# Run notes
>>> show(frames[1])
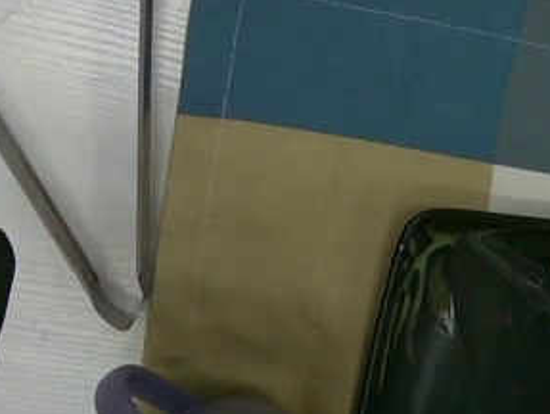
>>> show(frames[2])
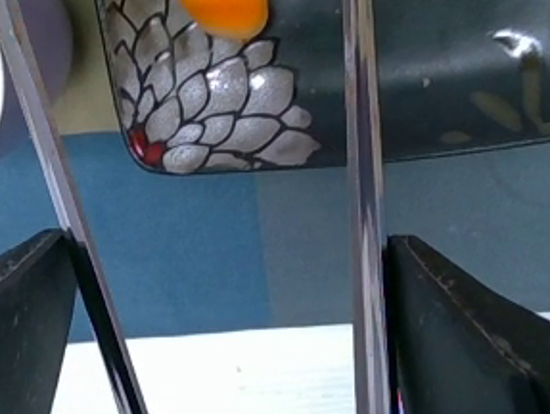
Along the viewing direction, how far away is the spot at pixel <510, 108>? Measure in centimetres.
27.7 centimetres
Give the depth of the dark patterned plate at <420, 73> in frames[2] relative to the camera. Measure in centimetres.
27.9 centimetres
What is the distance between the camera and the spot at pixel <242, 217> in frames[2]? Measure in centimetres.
31.2 centimetres
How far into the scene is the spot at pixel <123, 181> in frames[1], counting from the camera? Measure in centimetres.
32.8 centimetres
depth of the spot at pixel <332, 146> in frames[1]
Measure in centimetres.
33.2 centimetres
